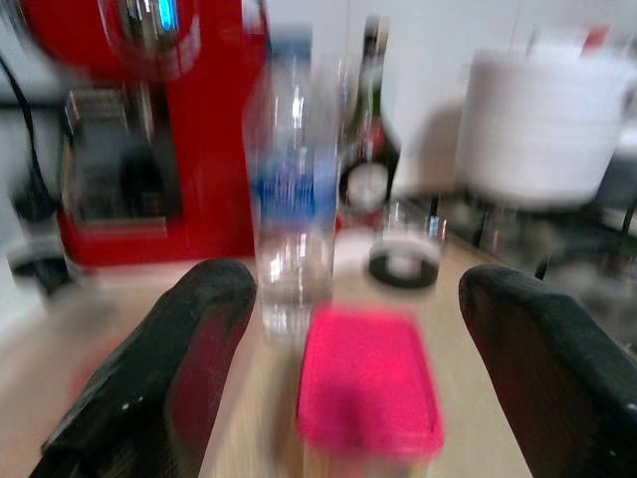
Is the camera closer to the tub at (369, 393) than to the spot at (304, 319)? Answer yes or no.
Yes

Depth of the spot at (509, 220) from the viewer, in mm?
Close to 523 mm.

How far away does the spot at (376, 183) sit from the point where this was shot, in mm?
Roughly 543 mm from the viewpoint.

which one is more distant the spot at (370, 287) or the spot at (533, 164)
My answer is the spot at (533, 164).

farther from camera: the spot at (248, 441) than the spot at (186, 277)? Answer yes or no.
Yes

